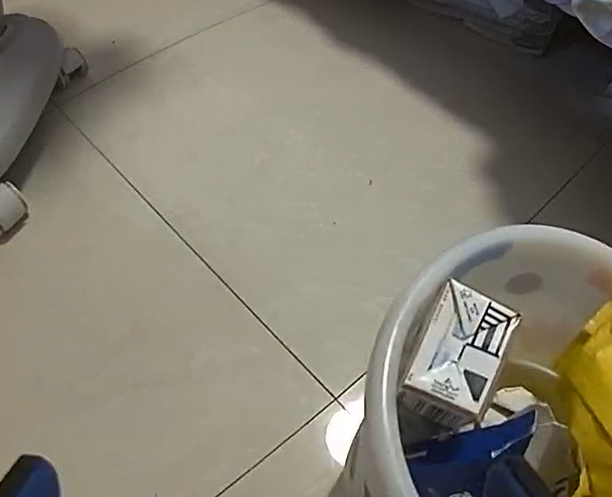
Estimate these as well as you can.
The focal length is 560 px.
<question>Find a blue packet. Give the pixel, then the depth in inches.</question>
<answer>(466,469), 8.3 in</answer>
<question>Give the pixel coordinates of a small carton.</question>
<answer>(461,361)</answer>
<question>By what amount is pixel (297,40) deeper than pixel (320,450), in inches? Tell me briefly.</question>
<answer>That's about 14.3 in.</answer>
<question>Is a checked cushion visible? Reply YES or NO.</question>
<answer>NO.</answer>
